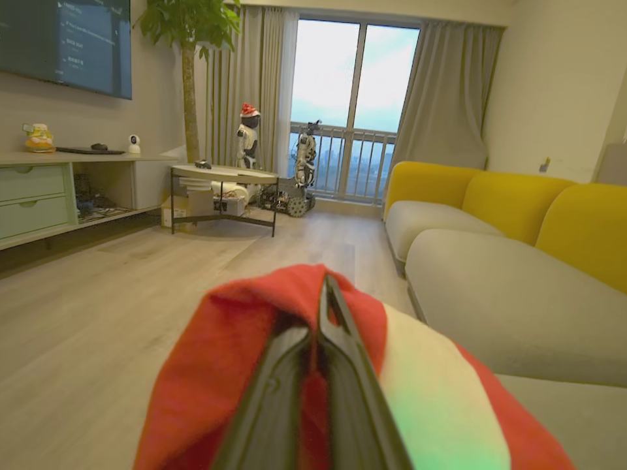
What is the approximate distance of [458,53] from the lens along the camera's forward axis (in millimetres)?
3261

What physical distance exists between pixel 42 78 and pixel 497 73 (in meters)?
3.724

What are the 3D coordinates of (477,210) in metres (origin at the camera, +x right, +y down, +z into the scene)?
(1.205, -0.177, 2.398)

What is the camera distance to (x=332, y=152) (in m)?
3.961

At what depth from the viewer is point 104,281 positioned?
1.490 metres

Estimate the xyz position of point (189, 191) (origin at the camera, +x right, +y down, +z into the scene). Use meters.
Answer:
(-0.884, -0.306, 2.327)

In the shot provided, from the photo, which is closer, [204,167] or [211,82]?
[204,167]

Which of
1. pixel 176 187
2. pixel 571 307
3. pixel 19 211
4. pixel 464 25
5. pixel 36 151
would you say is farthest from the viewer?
pixel 464 25

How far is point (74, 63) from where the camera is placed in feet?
6.396

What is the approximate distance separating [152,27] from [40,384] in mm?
2781

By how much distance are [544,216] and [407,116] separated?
222.7 cm

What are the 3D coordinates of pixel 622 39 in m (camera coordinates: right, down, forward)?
(1.611, -1.023, 1.643)

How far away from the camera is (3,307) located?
47.26 inches

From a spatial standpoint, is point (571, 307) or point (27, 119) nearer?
point (571, 307)

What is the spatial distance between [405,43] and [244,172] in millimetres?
2495

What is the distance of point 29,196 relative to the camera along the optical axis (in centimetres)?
143.4

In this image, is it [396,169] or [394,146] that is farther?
[394,146]

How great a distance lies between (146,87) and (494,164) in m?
3.086

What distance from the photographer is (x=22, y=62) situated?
64.98 inches

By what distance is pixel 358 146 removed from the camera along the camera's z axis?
3888mm

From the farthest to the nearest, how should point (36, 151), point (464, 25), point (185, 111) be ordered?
point (464, 25), point (185, 111), point (36, 151)

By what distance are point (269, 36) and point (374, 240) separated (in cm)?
252.1

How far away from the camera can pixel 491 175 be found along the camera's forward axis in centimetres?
236.3
